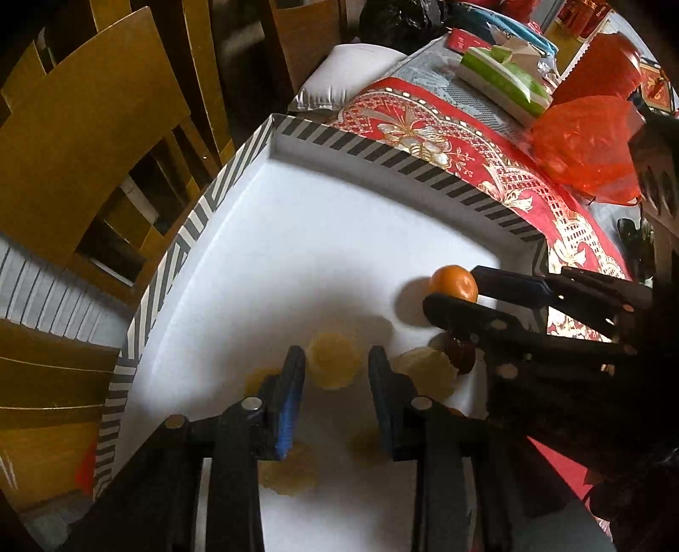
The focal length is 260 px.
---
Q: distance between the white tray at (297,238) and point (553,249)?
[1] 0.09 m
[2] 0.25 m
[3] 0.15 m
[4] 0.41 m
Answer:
2
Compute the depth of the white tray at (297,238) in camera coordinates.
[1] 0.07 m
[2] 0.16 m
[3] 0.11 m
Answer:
2
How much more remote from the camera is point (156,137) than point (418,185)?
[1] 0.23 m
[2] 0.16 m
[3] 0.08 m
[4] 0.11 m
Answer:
2
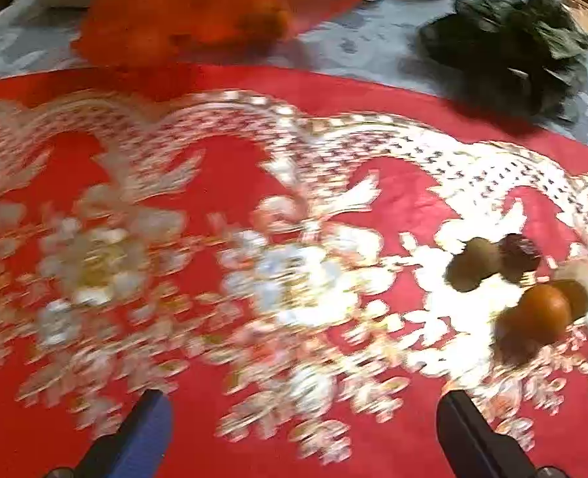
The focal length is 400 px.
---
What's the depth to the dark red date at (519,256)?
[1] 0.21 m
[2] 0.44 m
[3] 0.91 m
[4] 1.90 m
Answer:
1
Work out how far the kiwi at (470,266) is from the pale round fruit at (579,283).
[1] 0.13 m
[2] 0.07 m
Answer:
2
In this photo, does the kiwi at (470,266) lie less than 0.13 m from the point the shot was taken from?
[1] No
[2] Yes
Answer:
1
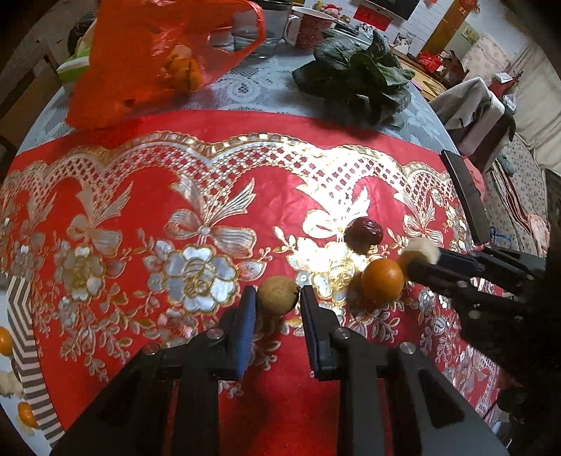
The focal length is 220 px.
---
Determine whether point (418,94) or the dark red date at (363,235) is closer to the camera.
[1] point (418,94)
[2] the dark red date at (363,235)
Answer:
2
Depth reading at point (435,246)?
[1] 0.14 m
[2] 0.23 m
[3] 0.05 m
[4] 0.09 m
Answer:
1
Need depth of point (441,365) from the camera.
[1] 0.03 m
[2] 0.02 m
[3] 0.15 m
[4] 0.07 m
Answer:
3
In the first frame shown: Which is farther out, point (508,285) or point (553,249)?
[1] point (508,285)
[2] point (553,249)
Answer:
2
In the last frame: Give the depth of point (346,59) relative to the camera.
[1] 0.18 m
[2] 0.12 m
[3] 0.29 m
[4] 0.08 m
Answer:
1
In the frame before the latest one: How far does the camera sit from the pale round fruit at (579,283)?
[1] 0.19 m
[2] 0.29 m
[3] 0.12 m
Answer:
1
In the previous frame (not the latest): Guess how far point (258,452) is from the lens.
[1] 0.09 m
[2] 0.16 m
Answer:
2
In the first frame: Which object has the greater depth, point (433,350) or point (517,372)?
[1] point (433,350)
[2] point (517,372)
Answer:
1
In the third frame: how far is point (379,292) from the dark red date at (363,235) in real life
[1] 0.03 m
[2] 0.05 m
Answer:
2
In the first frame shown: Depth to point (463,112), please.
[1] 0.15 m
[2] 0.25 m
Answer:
2
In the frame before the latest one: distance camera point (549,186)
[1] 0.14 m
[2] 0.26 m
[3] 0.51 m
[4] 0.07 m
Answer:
2
